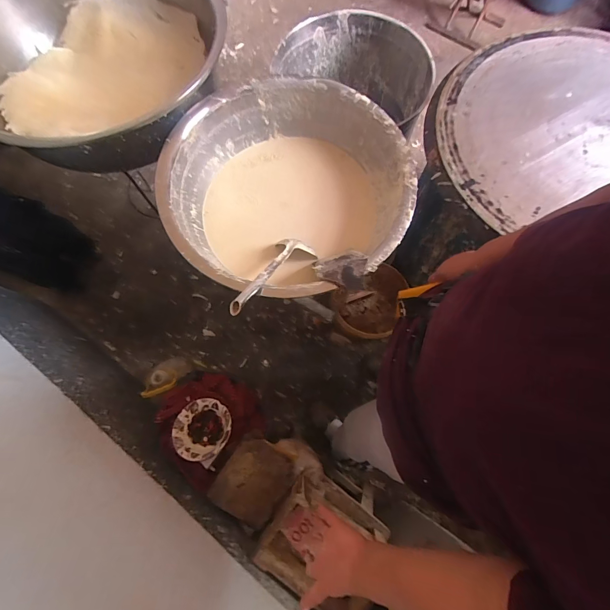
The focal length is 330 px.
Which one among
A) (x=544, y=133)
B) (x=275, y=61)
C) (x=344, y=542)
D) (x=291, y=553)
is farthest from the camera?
(x=275, y=61)

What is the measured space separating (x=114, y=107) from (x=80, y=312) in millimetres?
846

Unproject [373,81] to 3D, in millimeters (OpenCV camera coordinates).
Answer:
(270, -880, 1312)

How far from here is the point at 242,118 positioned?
84.3 centimetres

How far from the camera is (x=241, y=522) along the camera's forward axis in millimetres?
755

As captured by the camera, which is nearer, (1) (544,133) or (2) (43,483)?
(2) (43,483)

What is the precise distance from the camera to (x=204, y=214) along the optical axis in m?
0.875

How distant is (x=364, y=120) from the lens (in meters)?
0.781

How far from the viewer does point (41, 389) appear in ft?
2.341

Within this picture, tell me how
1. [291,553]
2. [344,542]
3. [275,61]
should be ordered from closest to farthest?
1. [344,542]
2. [291,553]
3. [275,61]

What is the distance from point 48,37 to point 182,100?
0.662 metres

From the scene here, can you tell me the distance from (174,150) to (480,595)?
87.4 cm

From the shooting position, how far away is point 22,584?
359 mm

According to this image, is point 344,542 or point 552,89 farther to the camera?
point 552,89

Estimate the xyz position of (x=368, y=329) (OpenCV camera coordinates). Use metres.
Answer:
(0.228, 0.088, 1.204)

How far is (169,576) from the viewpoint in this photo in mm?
501

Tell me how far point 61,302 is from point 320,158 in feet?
3.865

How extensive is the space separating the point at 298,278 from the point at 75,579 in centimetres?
61.5

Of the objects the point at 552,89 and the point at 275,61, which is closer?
the point at 552,89

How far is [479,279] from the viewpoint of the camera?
0.308m

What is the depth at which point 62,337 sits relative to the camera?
1.105m

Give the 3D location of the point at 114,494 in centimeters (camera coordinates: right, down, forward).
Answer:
(-33.5, 33.1, 58.4)

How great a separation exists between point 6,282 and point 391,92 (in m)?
1.604
